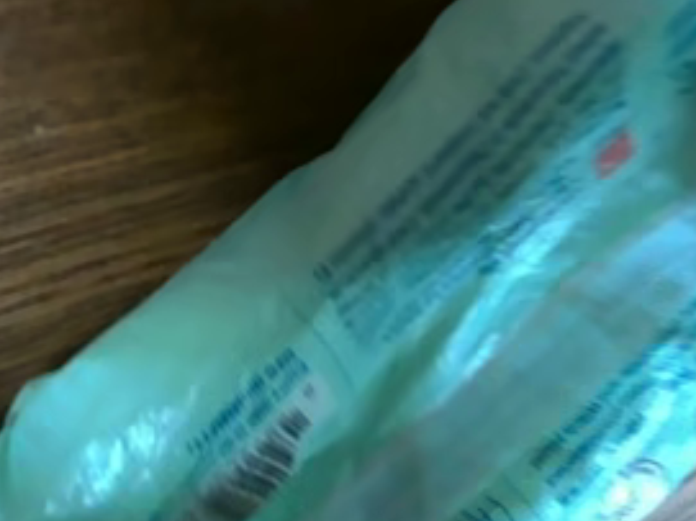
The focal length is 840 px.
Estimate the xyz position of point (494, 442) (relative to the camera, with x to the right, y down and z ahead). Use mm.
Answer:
(18, 22, 100)

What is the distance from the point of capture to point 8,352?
91 millimetres

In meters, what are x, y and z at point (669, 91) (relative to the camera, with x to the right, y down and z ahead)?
(0.036, -0.019, 0.096)

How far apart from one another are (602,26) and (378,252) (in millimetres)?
34

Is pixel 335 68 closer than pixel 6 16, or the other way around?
pixel 6 16

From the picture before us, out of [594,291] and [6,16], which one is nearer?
[6,16]

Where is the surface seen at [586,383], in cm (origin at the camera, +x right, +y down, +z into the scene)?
(2.9, 1.5, 10.2)

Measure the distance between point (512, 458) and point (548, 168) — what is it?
0.035m

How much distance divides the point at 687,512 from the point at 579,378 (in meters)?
0.101

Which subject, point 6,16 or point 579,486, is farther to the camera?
point 579,486

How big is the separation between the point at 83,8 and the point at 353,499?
0.202 feet

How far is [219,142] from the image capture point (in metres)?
0.097

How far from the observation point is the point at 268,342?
91 mm

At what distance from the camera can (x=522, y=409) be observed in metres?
0.101

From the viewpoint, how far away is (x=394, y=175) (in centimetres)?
9.3

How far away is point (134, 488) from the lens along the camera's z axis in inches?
3.43

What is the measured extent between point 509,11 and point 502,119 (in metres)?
0.011

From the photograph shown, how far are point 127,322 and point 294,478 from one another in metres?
0.026

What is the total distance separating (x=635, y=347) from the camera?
0.103 m

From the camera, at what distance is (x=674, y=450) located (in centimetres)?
10.8

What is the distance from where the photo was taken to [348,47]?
0.103 metres
